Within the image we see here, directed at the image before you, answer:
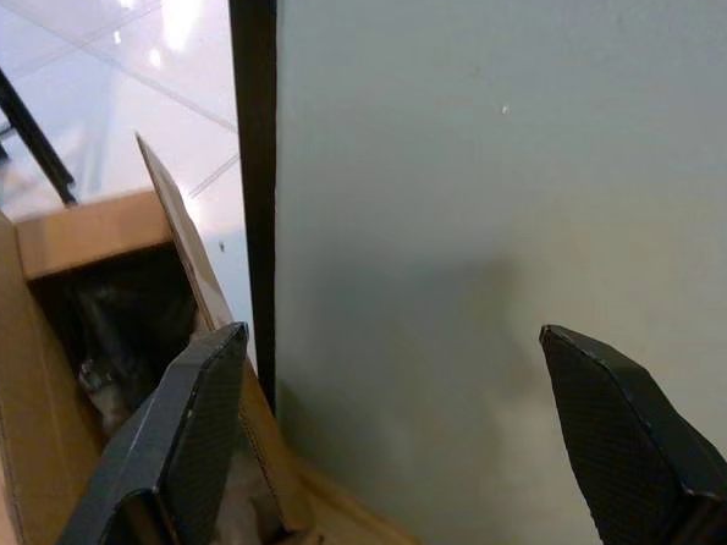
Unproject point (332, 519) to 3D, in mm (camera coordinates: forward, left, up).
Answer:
(709, 45, -360)

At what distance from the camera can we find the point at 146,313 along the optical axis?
53.6cm

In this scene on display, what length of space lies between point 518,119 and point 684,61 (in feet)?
0.154

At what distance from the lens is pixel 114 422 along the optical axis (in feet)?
1.619

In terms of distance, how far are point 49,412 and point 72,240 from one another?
0.176 m

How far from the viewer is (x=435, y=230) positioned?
216 millimetres

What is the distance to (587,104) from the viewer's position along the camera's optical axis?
5.81 inches

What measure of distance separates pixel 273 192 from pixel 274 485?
24.3 cm

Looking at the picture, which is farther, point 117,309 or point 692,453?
point 117,309

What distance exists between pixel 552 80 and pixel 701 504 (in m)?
0.121

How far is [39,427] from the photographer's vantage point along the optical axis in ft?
1.259

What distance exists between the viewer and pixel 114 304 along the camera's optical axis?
514 mm

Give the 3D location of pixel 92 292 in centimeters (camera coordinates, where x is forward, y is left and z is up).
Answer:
(50.3, 28.1, -2.1)

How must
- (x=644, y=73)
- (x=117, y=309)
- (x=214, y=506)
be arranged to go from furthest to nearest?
(x=117, y=309)
(x=644, y=73)
(x=214, y=506)

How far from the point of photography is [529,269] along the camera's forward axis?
0.661 feet

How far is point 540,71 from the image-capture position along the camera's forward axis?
14.9 cm

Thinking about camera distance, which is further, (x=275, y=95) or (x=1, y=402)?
(x=1, y=402)
